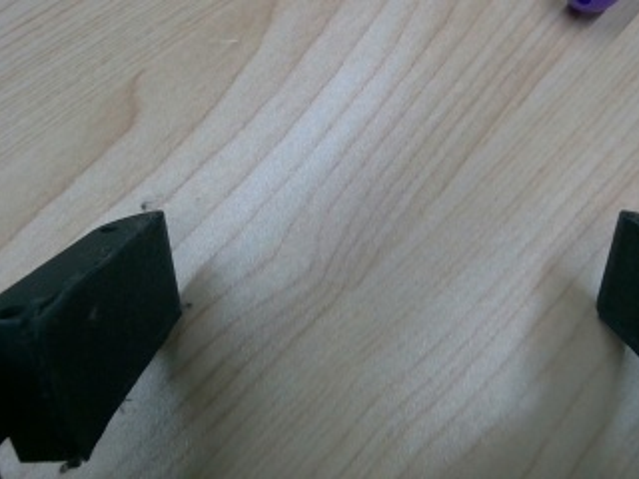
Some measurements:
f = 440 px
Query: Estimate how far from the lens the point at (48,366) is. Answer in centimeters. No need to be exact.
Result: 6 centimeters.
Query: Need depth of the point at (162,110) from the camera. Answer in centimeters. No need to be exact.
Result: 12 centimeters.
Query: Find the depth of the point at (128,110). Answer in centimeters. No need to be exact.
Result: 12 centimeters.
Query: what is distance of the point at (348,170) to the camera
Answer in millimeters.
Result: 107 millimeters.
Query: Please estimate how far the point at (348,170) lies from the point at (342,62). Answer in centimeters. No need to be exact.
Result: 3 centimeters.
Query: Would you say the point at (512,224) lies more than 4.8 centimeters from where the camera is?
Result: Yes.
